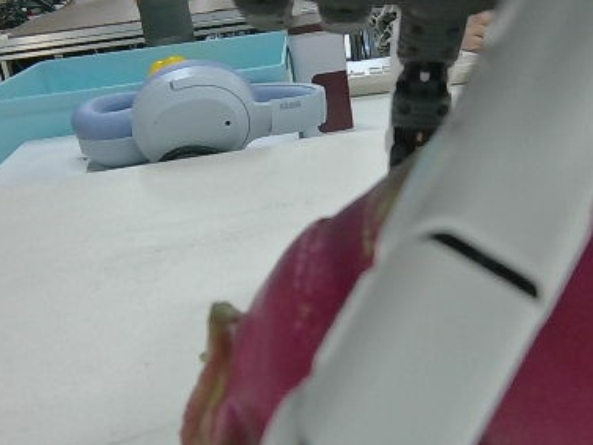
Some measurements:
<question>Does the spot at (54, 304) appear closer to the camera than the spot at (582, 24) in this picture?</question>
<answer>no</answer>
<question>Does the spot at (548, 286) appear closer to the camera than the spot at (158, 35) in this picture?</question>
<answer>yes</answer>
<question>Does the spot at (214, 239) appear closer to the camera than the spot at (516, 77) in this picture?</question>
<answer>no</answer>
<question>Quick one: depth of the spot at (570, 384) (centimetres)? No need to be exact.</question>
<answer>10</answer>
